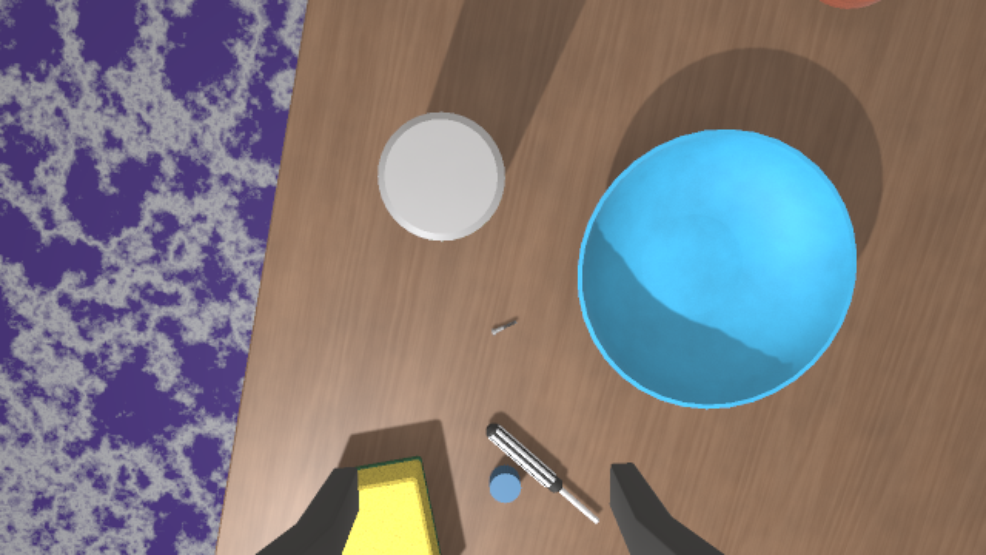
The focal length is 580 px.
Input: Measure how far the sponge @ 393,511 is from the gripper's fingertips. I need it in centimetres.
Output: It's 28.2 centimetres.
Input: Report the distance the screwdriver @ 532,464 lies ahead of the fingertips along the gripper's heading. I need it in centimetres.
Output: Roughly 26.1 centimetres ahead of the tips.
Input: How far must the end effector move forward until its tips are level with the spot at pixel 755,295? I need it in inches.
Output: 10.5 inches.
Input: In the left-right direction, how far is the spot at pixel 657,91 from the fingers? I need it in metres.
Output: 0.124 metres to the right, more or less.
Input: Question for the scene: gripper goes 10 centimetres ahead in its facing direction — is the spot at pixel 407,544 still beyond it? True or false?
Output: True.
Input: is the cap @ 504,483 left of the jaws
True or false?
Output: False.
